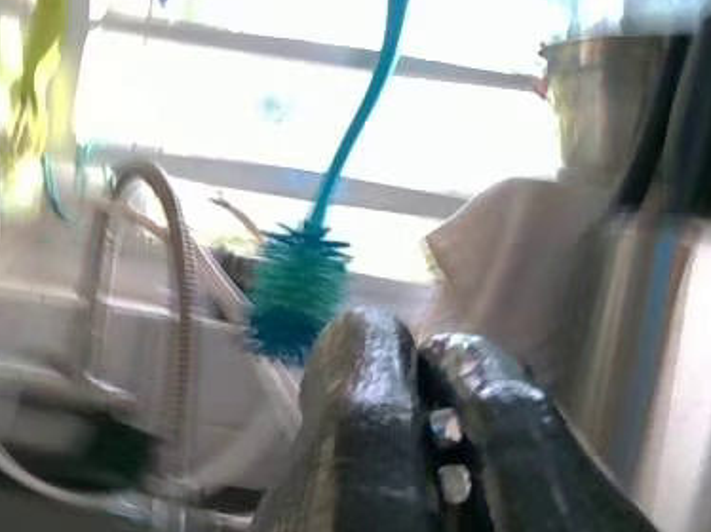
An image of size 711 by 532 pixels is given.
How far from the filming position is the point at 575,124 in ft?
1.51

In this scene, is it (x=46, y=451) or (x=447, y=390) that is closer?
(x=447, y=390)

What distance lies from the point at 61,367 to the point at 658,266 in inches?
17.22

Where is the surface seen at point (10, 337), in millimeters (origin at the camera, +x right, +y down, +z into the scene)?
(-268, 55, 574)

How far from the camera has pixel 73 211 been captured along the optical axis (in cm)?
54.4

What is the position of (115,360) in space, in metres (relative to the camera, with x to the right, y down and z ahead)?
(-0.178, 0.069, 0.552)

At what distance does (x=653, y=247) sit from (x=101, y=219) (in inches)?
14.86

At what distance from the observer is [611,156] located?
1.417ft

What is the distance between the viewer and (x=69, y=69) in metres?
0.59

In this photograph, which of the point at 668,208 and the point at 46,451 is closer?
the point at 668,208

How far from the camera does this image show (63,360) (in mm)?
574

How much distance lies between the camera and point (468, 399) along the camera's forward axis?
0.248 ft

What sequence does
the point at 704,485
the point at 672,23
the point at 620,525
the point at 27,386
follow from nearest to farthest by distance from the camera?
the point at 620,525, the point at 704,485, the point at 672,23, the point at 27,386

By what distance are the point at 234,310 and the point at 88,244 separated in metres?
0.16

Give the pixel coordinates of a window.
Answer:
(269, 86)

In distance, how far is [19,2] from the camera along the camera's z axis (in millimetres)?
582

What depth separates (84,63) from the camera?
59.5cm

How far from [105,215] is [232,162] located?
11.0cm
